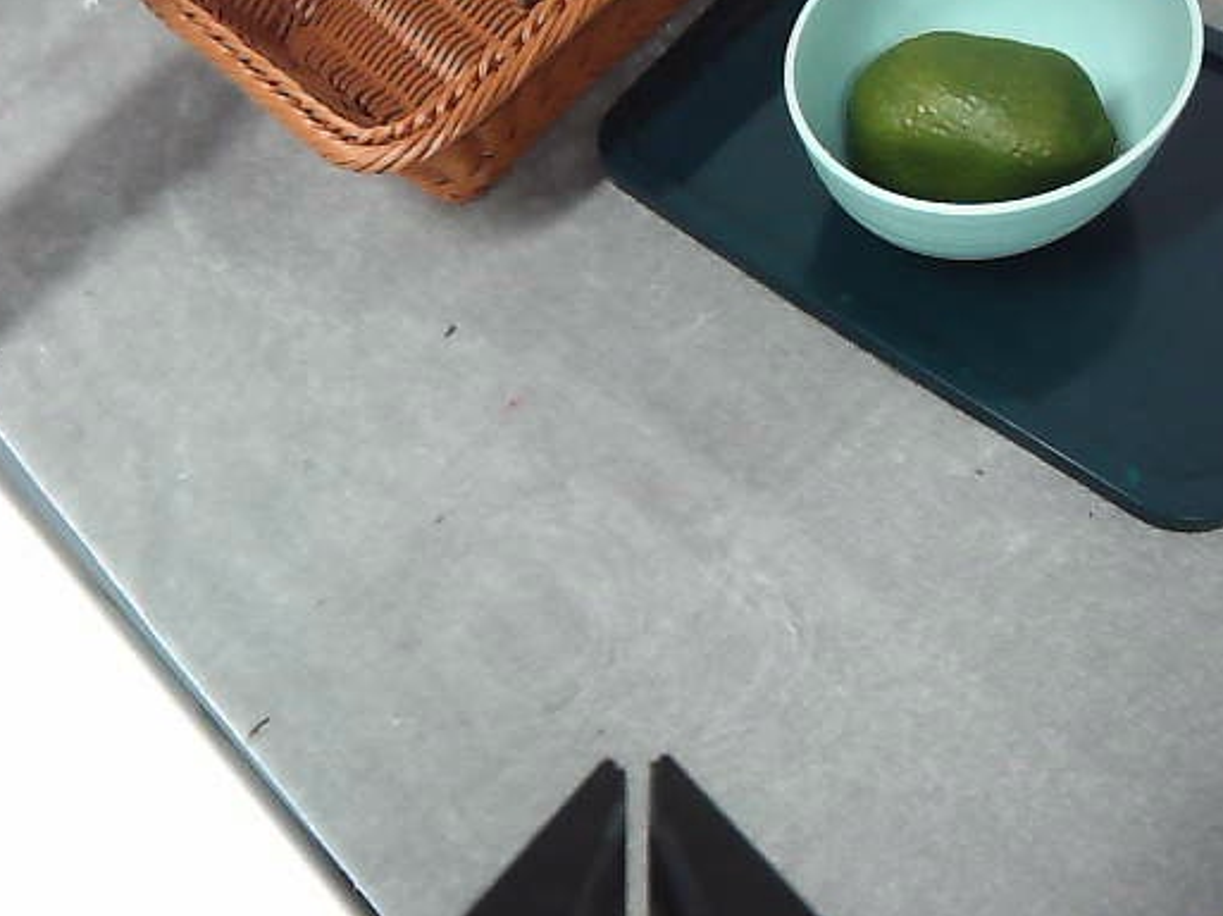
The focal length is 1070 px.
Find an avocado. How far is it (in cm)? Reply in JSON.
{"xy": [964, 120], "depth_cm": 32.6}
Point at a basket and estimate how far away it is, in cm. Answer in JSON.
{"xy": [413, 72], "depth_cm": 44.8}
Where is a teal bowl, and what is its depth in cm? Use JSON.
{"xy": [1128, 20], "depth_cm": 34.0}
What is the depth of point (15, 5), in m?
0.55
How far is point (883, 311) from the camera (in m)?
0.36
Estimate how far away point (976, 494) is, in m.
0.33
